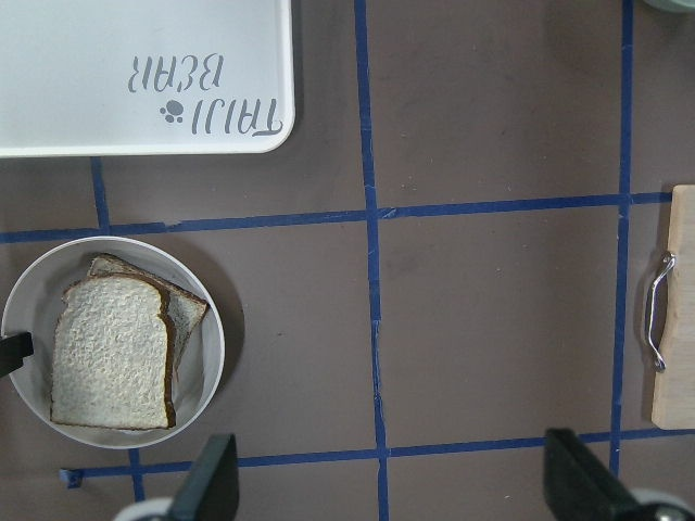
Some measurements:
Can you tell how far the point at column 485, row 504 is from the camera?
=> 20in
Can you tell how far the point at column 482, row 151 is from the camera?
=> 18in
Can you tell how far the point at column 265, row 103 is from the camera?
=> 18in
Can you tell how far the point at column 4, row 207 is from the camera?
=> 18in
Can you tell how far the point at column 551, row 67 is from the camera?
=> 18in
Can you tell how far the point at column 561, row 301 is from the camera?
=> 19in
